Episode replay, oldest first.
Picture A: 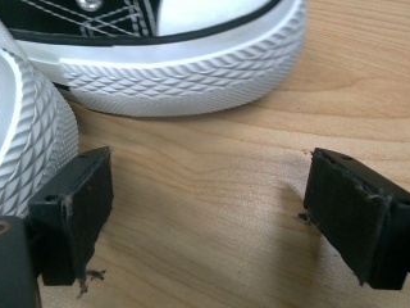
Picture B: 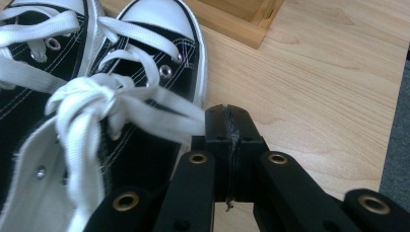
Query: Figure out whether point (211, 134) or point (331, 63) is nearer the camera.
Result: It's point (211, 134).
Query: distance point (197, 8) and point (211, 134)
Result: Just about 19.1 centimeters.
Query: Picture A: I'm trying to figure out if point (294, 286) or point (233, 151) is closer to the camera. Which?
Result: Point (294, 286) is closer to the camera.
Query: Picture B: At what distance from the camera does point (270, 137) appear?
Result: 18.9 centimeters, roughly.
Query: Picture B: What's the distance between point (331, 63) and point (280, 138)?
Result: Best guess: 10.5 centimeters.
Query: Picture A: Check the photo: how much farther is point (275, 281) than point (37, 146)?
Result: 2.0 centimeters.
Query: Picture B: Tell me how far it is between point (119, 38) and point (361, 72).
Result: 23.4 centimeters
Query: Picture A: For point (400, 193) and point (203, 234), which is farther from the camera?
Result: Point (203, 234) is further.
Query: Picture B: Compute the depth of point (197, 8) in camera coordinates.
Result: I'd say 23.2 centimeters.
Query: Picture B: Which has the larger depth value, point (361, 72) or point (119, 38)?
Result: Point (361, 72).
